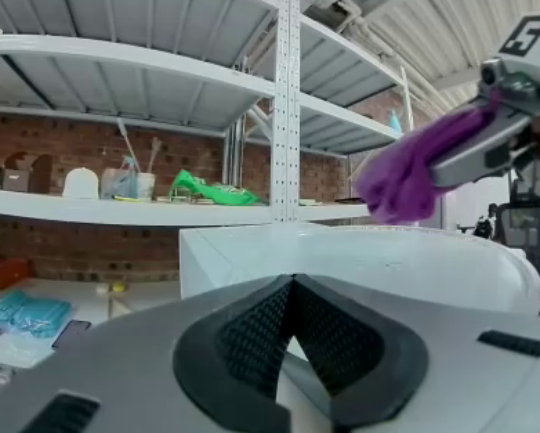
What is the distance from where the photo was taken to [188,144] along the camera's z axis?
111.8 cm

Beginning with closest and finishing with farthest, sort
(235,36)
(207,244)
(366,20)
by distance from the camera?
(207,244) < (235,36) < (366,20)

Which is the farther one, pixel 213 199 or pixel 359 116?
pixel 359 116

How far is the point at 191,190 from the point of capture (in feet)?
2.000

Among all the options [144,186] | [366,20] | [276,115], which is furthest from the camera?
[366,20]

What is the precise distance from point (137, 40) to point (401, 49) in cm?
277.1

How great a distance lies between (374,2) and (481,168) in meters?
2.212

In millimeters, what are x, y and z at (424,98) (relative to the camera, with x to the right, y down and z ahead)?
(2220, -1613, 2197)

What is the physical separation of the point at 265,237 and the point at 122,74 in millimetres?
718

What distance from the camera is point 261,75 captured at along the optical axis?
3.894ft

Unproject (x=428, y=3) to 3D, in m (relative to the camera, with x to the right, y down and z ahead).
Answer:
(1.490, -1.949, 0.986)

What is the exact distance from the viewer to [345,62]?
95.0 cm

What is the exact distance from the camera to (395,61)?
5.139 feet

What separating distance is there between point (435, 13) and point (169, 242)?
3053mm

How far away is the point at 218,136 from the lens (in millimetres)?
1118

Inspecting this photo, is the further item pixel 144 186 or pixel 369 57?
pixel 369 57

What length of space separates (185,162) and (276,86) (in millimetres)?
729

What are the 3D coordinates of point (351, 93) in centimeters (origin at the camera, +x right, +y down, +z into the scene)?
(61.1, -91.6, 131.5)

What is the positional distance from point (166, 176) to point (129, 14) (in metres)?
0.849

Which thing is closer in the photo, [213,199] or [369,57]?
[213,199]

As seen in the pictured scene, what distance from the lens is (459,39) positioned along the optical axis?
50.66 inches

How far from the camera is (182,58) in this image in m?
0.469

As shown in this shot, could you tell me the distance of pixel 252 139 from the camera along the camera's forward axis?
1.243m
